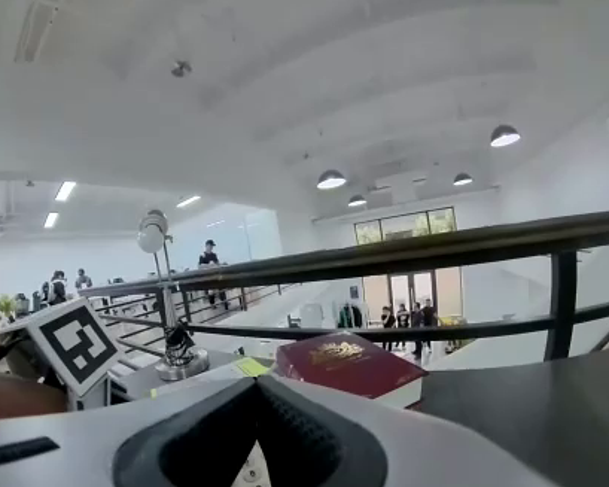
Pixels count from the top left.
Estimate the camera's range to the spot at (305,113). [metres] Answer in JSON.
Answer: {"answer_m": 3.91}
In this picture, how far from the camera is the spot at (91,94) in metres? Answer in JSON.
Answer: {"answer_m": 1.65}
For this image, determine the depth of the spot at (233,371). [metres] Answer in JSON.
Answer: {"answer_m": 0.45}
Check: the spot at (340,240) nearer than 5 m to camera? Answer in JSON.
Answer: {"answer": false}
